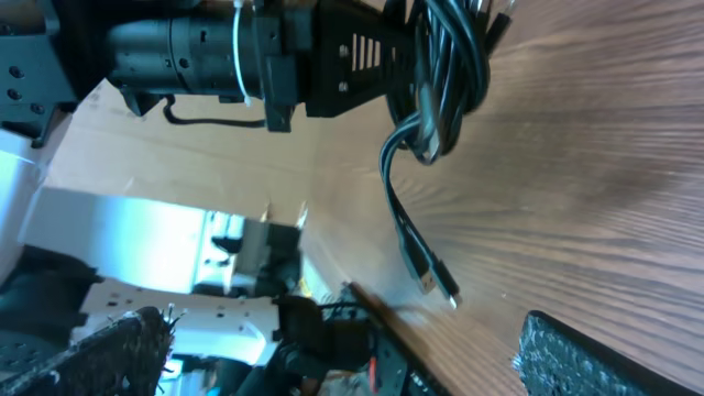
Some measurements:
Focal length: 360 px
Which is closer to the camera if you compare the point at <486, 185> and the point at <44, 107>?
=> point at <44, 107>
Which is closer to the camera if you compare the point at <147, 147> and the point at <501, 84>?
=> point at <501, 84>
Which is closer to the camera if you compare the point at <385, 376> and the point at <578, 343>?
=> point at <578, 343>
